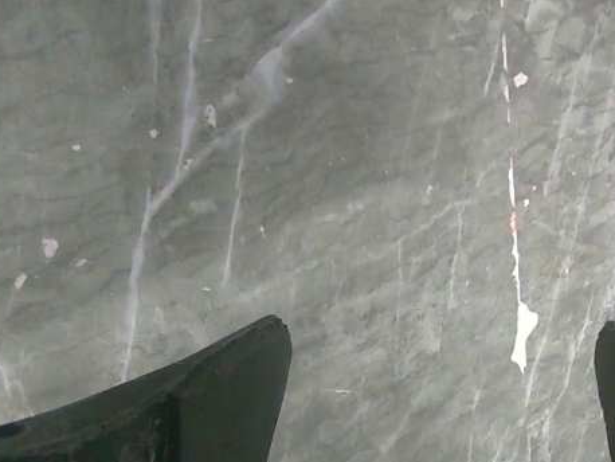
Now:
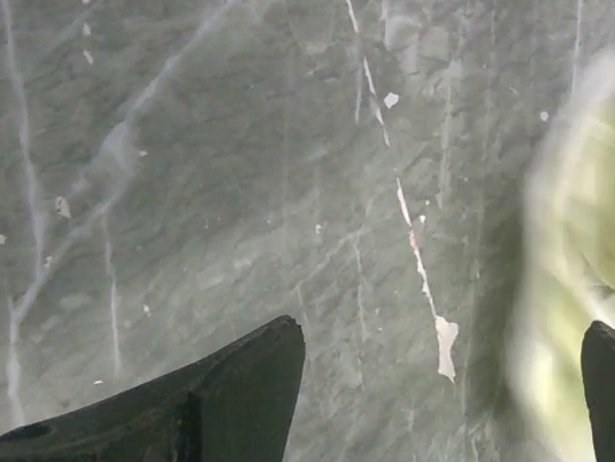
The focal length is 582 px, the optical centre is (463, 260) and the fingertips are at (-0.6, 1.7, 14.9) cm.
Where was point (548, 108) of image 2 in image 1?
out of view
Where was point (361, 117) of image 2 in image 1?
[490, 90]
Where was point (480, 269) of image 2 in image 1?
[569, 265]
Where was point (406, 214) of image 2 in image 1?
[512, 194]
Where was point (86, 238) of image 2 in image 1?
[224, 149]
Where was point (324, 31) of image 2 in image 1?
[472, 0]
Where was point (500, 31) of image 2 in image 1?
out of view
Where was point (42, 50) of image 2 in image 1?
out of view
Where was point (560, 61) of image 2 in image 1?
out of view
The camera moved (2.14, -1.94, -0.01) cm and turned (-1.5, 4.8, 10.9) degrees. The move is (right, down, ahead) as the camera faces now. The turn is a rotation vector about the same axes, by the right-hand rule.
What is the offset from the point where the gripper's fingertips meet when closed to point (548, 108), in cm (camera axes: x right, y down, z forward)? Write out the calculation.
In image 1: out of view, so can't triangulate
Estimated depth ≈ 35.7 cm
Right of the camera = (x - centre x) * depth / focal length = (548 - 463) * 35.7 / 582 = 5.2 cm
Down from the camera = (y - centre y) * depth / focal length = (108 - 260) * 35.7 / 582 = -9.3 cm
From the fingertips = (right, down, depth) - fingertips = (5.2, -9.3, 35.7) - (-0.6, 1.7, 14.9) = (5.8, -11.0, 20.8) cm
Between the fingers? no
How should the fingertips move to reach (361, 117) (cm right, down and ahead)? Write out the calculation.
In image 1: (490, 90)
Lens distortion: small
Corrected for the turn = (490, 90) rotated by (1.5, -4.8, -10.9) degrees = (407, 76)
Disparity in x = 407 - 361 = 46 px
Pixels from centre = 407 - 463 = -56 px
Depth = (focal length * move right - pixels from centre * move ahead) / disparity = (582 * 2.14 - (-56) * (-0.01)) / 46 = (1245.48 - 0.56) / 46 = 1244.92 / 46 = 27.1 cm
Right of the camera = (x - centre x) * depth / focal length = (361 - 463) * 27.1 / 582 = -4.7 cm
Down from the camera = (y - centre y) * depth / focal length = (117 - 260) * 27.1 / 582 = -6.7 cm
From the fingertips = (right, down, depth) - fingertips = (-4.7, -6.7, 27.1) - (-0.6, 1.7, 14.9) = (-4.1, -8.4, 12.2) cm
Between the fingers? no
